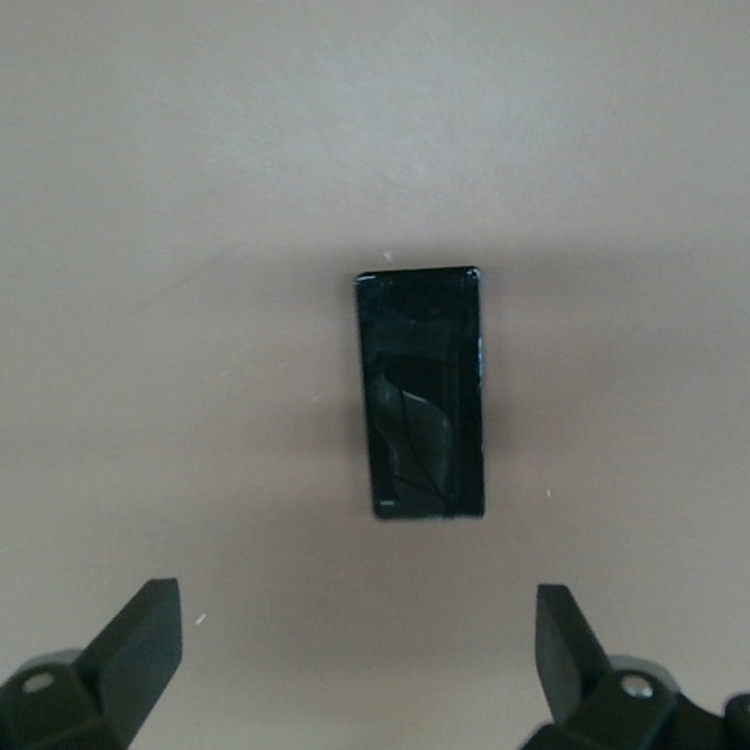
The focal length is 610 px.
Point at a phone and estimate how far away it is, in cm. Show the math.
Pixel: (419, 316)
Edges: (416, 270), (427, 517)
Size in pixels = sqrt((427 - 416)^2 + (517 - 270)^2) = 247 px
Actual size: about 15.7 cm
Distance from the camera = focal length * actual size / size in pixels = 610 * 15.7 / 247 = 38.8 cm
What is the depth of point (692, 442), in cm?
38.0
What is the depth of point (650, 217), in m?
0.342
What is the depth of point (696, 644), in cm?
42.2
